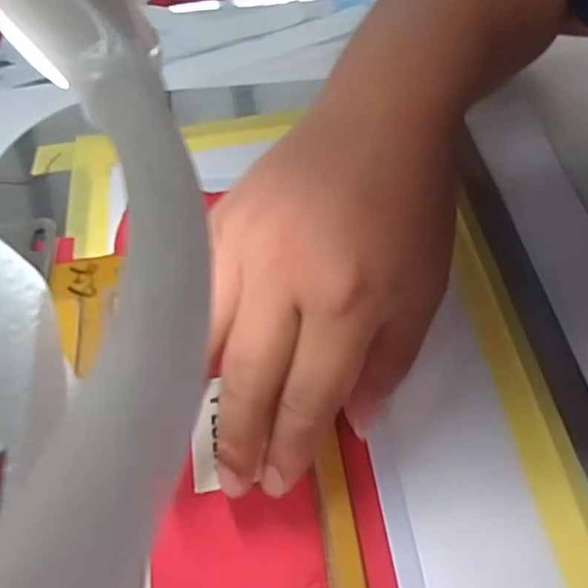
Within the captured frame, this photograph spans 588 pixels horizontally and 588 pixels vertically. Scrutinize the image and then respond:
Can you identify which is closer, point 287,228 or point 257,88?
point 287,228

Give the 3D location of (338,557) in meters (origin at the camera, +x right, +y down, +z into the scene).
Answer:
(0.018, 0.105, 0.243)

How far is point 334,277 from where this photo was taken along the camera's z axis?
19.1 cm

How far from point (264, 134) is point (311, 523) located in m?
0.24

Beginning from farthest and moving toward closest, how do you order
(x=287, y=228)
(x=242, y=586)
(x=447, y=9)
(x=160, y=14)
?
(x=160, y=14) → (x=447, y=9) → (x=242, y=586) → (x=287, y=228)

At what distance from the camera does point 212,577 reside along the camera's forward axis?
0.802ft

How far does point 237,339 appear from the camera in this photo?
0.672 feet

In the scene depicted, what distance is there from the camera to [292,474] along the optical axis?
222 millimetres

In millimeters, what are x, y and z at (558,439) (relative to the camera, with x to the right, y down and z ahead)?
(124, 67, 275)

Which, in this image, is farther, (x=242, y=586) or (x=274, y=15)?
(x=274, y=15)

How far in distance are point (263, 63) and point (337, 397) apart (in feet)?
0.94

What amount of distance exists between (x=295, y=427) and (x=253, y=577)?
75mm

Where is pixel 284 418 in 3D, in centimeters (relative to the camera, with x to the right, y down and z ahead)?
(-0.3, 4.4, 21.0)

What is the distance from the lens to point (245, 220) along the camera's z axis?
8.34 inches

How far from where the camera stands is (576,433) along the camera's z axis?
27.7 centimetres

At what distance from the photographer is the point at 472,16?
0.29 m

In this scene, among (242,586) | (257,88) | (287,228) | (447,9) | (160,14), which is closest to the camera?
(287,228)

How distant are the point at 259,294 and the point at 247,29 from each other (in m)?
0.30

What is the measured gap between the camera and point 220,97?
1.286ft

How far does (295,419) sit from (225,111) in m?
0.26

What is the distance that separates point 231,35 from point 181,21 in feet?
0.14

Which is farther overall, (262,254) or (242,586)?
(242,586)

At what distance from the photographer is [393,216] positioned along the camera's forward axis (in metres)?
0.20
